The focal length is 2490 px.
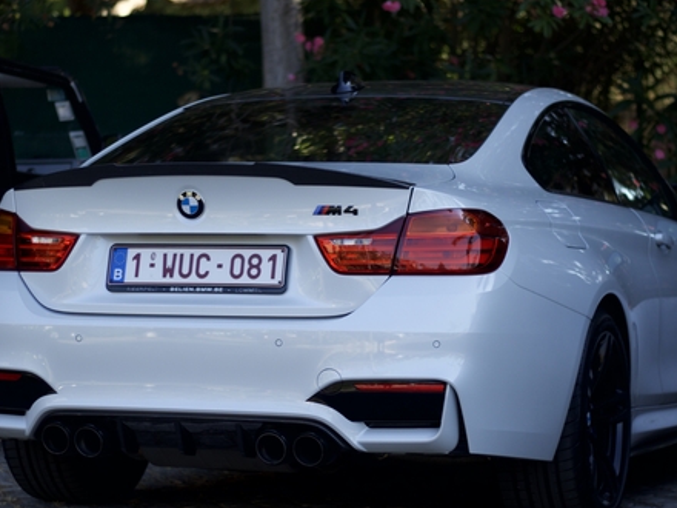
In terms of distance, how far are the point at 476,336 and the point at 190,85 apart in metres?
11.9

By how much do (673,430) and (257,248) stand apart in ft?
9.44

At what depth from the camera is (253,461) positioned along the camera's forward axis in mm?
7346

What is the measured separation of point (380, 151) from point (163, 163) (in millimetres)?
746

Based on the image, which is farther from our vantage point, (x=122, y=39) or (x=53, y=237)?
(x=122, y=39)

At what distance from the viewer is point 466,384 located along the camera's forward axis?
702 cm

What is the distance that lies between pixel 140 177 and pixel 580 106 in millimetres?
2471

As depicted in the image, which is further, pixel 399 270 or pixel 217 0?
pixel 217 0

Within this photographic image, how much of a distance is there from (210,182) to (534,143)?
1429mm

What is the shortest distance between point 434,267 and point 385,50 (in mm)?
8521

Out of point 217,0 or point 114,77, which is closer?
point 114,77

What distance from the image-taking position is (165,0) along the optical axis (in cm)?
1840

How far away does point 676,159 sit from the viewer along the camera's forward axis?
591 inches

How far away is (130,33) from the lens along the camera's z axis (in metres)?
18.9

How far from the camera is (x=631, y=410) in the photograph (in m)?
8.62

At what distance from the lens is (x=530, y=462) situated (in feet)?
25.7

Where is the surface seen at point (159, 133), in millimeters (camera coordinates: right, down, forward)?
(-633, -427, 8788)

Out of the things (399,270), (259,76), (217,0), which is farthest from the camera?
(217,0)

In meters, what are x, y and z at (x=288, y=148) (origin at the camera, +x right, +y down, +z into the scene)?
(-0.16, -0.34, 8.05)

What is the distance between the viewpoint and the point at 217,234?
731 centimetres

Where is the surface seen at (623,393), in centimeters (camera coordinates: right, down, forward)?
(97, 47, 847)

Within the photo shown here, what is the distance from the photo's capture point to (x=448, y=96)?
28.8ft

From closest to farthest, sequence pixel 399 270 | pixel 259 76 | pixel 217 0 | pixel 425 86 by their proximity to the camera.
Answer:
pixel 399 270 < pixel 425 86 < pixel 259 76 < pixel 217 0
